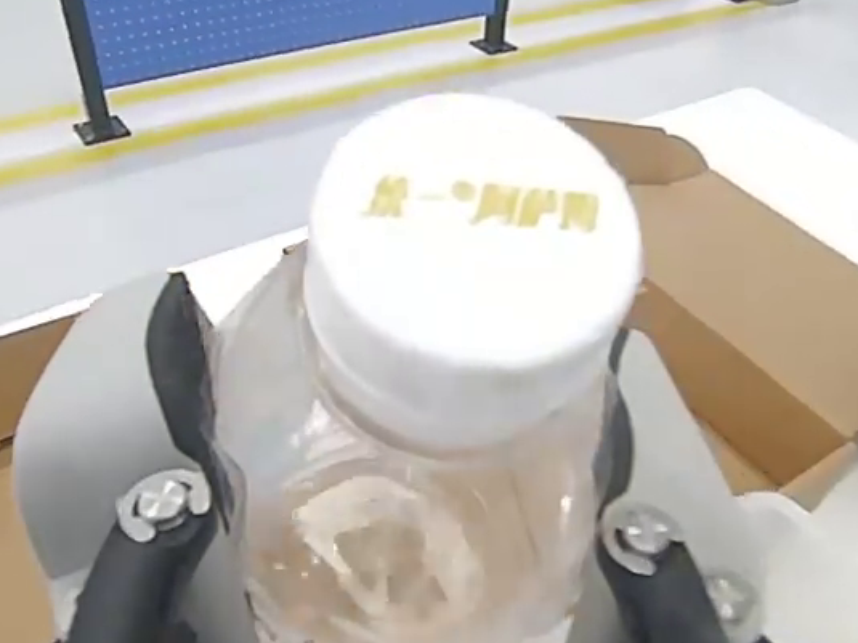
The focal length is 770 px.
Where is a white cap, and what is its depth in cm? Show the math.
Position in the image: (477, 254)
Endpoints: (306, 259), (635, 288)
Span in the image = sqrt((635 - 306)^2 + (288 - 259)^2) = 330 px
True span ≈ 3.6 cm
Distance = focal length * true span / span in the image = 770 * 3.6 / 330 = 8.4 cm
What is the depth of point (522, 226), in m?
0.09
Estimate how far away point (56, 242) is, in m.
1.90
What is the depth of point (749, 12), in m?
3.45
